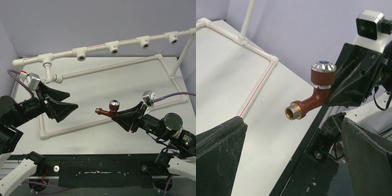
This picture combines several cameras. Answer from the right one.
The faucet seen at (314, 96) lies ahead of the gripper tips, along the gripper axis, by 9.6cm.
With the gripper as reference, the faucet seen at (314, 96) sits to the right.
